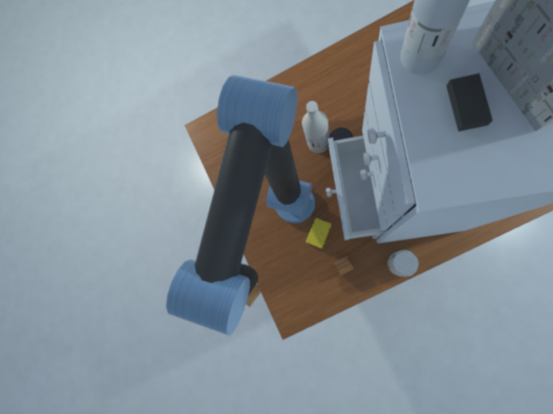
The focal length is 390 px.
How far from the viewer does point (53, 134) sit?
224.5cm

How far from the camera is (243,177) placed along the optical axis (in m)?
0.630

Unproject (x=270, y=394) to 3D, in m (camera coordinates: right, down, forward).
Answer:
(-0.028, 0.878, 1.821)

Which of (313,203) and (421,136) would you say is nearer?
(421,136)

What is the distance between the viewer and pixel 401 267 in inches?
43.69

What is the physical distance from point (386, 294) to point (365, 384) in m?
0.410

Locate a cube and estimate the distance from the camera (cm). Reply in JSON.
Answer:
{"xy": [343, 265], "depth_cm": 120.1}

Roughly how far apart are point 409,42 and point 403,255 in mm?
714

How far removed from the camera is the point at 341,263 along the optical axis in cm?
120.3

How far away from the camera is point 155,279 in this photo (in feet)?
6.572

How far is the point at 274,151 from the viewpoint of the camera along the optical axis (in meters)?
0.747

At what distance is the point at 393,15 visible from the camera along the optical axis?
1.348m

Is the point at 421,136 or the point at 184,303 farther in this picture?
the point at 184,303

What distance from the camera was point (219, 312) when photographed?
612 mm

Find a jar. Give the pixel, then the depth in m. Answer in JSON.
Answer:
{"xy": [402, 263], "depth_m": 1.111}

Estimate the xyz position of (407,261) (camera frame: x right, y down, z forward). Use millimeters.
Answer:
(373, 155, 1109)

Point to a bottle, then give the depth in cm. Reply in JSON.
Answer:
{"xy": [315, 128], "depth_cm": 111.4}

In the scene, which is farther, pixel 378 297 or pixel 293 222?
pixel 378 297

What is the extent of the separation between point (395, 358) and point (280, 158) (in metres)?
1.349

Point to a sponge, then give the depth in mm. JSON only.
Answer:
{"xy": [319, 232], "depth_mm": 1250}

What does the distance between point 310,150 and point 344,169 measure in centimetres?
22.1
